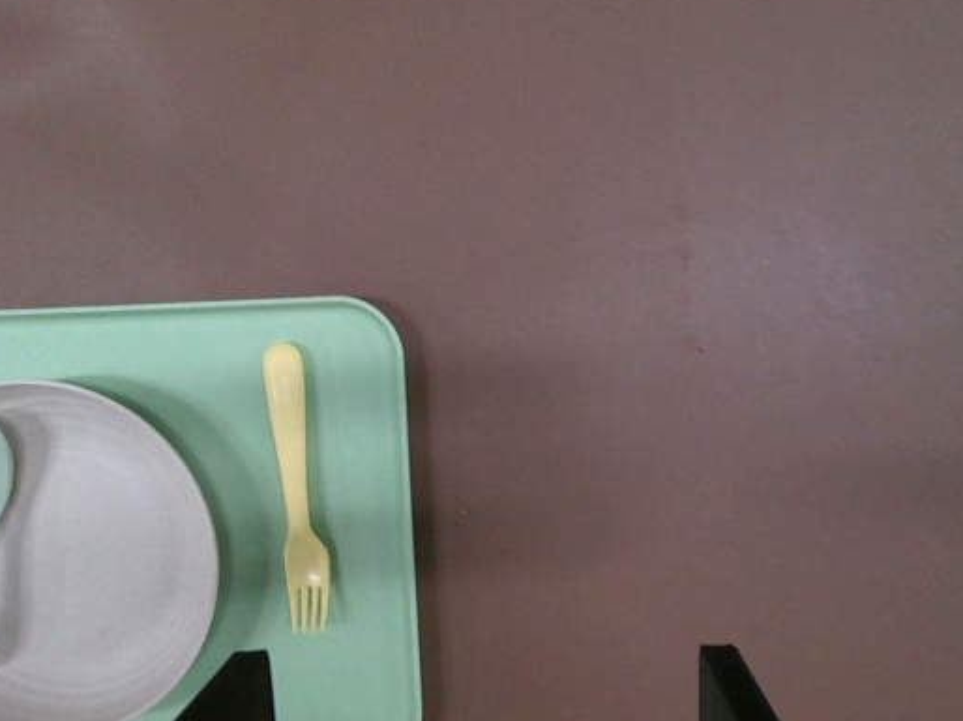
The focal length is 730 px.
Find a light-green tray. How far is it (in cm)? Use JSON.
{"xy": [178, 362], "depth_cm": 40.2}
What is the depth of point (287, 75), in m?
0.392
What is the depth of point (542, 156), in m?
0.389
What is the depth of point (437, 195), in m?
0.393
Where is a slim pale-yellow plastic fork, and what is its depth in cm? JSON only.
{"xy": [308, 559], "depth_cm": 40.3}
